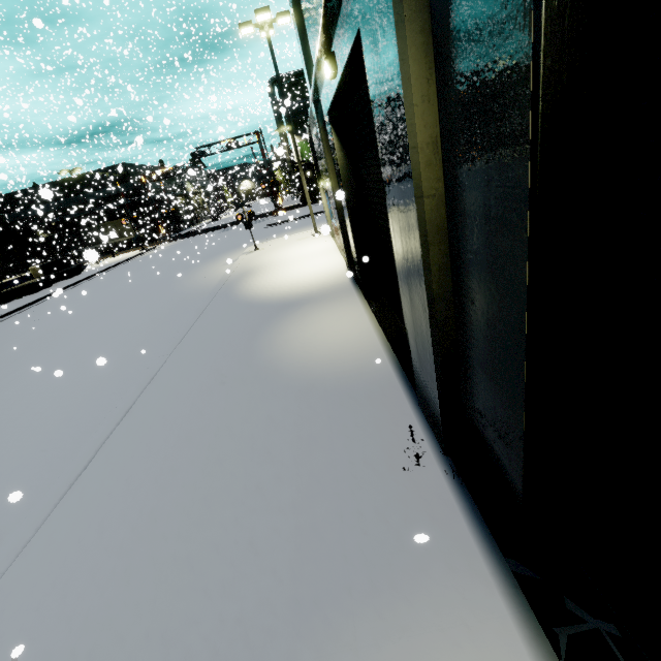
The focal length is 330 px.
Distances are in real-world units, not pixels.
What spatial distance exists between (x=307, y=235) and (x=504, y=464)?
1902 cm

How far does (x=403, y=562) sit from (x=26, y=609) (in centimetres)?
363

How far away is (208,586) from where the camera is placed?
9.79 ft

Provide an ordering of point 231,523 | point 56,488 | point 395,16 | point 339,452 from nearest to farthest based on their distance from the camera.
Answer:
point 395,16 < point 231,523 < point 339,452 < point 56,488

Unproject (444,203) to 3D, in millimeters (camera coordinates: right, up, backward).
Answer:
(862, 956, -2496)

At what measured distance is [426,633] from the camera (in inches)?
92.2

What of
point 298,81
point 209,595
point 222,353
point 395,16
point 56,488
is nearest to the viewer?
point 395,16

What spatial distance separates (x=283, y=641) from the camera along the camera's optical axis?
8.16 feet

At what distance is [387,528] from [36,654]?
10.4 feet

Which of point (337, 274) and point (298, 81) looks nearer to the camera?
point (337, 274)

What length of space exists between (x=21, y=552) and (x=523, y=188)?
19.5 feet

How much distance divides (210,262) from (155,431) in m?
17.7

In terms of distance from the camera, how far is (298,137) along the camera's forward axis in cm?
4647

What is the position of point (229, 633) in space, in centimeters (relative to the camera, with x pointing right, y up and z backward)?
(-80, -240, -261)

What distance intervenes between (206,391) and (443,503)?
14.8ft

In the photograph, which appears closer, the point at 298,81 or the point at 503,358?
the point at 503,358

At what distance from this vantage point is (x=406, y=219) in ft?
9.43

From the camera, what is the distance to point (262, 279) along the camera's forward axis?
42.3 feet

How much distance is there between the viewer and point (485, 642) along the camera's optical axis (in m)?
2.22

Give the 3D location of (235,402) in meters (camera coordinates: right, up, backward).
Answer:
(-1.59, -1.21, -5.57)

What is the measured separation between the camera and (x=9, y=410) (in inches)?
317

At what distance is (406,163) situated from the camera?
8.23 ft

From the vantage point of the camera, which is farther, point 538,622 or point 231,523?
point 231,523
